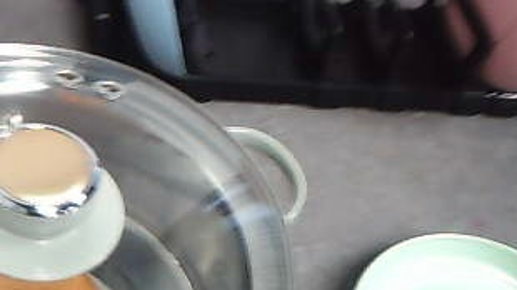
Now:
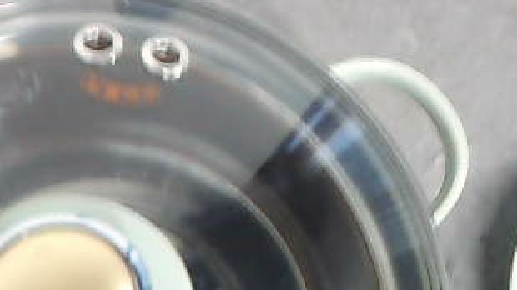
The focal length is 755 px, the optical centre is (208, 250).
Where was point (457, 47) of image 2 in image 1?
[308, 180]
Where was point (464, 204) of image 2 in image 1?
[314, 280]
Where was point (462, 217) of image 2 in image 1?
[314, 288]
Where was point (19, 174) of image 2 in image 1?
out of view
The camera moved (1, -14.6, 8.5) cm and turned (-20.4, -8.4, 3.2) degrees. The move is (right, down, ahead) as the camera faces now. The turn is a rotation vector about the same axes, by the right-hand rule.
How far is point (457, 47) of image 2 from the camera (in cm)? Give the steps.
Match in image 1: (308, 180)
Lens distortion: small
With the camera's turn undone = (308, 180) rotated by (20.4, 8.4, -3.2) degrees = (429, -131)
Parallax in y = -131 - 47 = -178 px
Pixels from centre = -131 - 250 = -381 px
Depth = (focal length × move down - pixels from centre × move ahead) / parallax = (755 × (-14.6) - (-381) × 8.5) / (-178) = (-11023 - (-3238.5)) / (-178) = -7784.5 / (-178) = 43.7 cm
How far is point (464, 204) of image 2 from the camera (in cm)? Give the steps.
Match in image 1: (314, 280)
Lens distortion: small
With the camera's turn undone = (314, 280) rotated by (20.4, 8.4, -3.2) degrees = (434, -11)
Parallax in y = -11 - 204 = -215 px
Pixels from centre = -11 - 250 = -261 px
Depth = (focal length × move down - pixels from centre × move ahead) / parallax = (755 × (-14.6) - (-261) × 8.5) / (-215) = (-11023 - (-2218.5)) / (-215) = -8804.5 / (-215) = 41.0 cm
